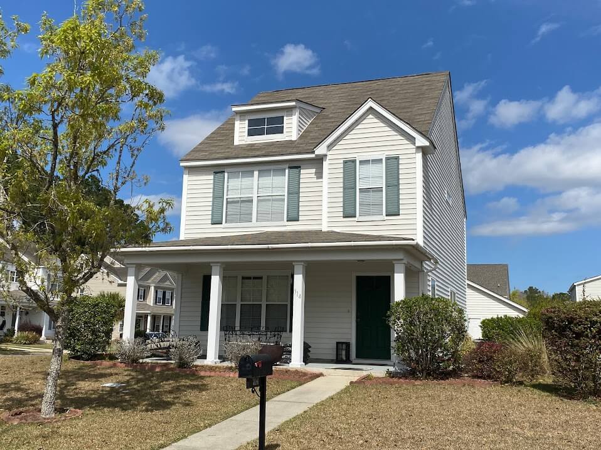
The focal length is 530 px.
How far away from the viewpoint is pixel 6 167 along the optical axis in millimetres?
8117

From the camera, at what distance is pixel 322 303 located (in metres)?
15.6

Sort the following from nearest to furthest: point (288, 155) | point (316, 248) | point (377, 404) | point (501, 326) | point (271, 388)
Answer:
point (377, 404), point (271, 388), point (316, 248), point (288, 155), point (501, 326)

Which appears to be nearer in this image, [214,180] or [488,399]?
[488,399]

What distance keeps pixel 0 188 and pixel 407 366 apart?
865 centimetres

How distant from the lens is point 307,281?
15.9m

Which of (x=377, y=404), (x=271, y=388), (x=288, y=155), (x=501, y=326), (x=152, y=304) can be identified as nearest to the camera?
(x=377, y=404)

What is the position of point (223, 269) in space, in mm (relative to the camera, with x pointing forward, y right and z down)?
(15344, -2244, 1281)

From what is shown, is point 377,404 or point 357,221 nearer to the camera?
point 377,404

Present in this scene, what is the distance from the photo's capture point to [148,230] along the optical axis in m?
9.05

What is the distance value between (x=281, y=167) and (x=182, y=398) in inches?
341

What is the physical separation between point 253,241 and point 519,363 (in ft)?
23.3

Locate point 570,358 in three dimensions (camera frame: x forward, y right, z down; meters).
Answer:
(9.44, 4.81, 2.37)

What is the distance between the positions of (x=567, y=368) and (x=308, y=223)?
841 centimetres

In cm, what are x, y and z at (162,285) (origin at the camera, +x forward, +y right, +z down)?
(4828, -1261, 552)

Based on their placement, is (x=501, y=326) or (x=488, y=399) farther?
(x=501, y=326)

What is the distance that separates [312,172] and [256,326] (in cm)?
501

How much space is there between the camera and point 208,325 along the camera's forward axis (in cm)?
1536

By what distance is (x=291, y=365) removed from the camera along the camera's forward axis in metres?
13.2

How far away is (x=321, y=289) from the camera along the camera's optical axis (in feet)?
51.6

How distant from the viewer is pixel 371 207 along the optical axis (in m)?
15.2

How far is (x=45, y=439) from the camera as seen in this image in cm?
685

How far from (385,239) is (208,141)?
27.3 feet
